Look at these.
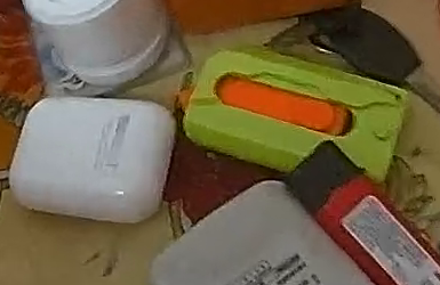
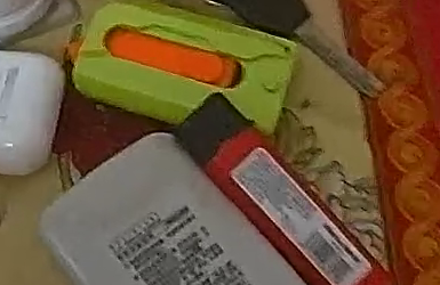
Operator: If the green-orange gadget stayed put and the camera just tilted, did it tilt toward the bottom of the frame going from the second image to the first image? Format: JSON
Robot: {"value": "no"}
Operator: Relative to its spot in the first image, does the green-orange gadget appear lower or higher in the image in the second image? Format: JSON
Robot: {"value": "higher"}
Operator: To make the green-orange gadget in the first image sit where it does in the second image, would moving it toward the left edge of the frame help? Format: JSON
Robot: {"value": "yes"}
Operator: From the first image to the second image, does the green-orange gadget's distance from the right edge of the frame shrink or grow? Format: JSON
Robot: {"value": "grow"}
